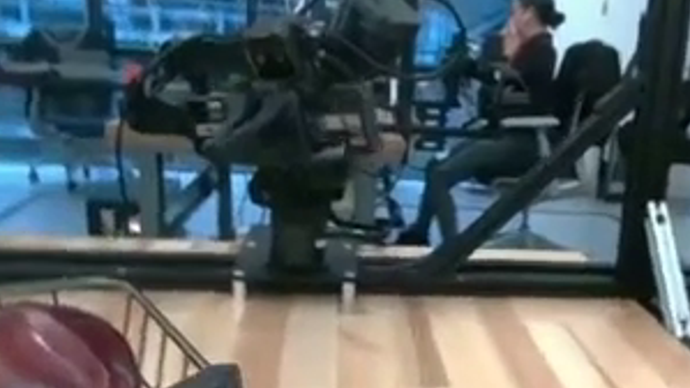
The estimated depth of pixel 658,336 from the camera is 65.3 centimeters.
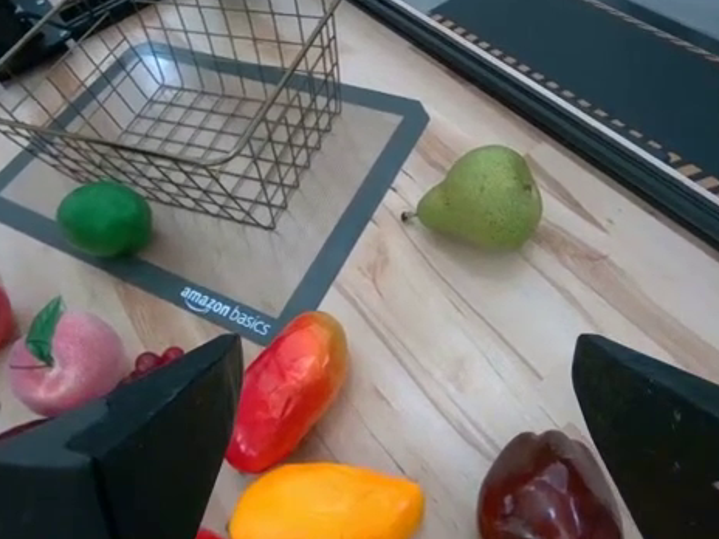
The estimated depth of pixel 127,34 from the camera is 67.1 centimeters.
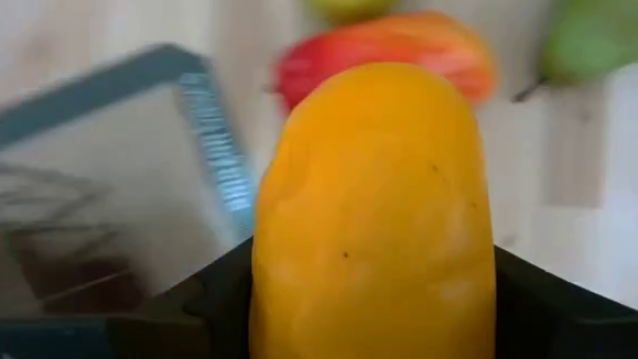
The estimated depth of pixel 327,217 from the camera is 6.7 centimeters.
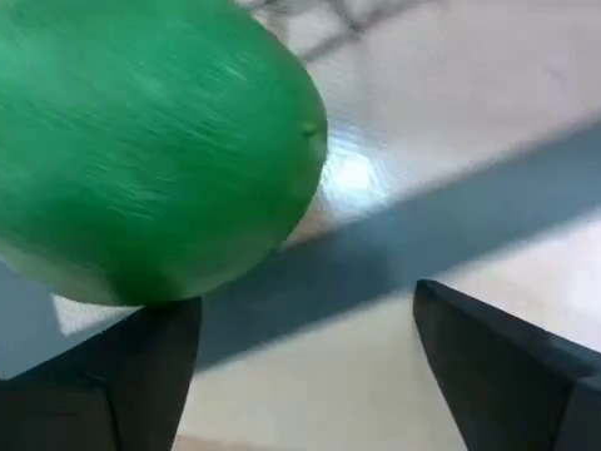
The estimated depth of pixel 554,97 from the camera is 12.0 centimeters.
